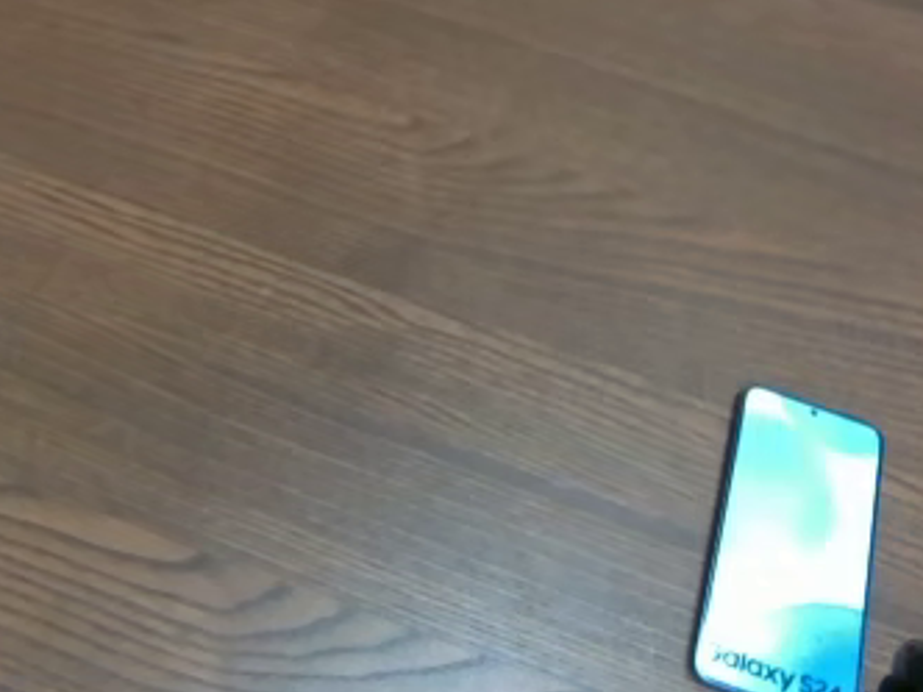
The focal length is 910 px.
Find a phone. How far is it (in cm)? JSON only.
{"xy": [785, 601], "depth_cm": 42.3}
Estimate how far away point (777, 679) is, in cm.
40.7
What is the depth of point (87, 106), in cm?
51.2
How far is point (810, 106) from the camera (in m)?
0.577
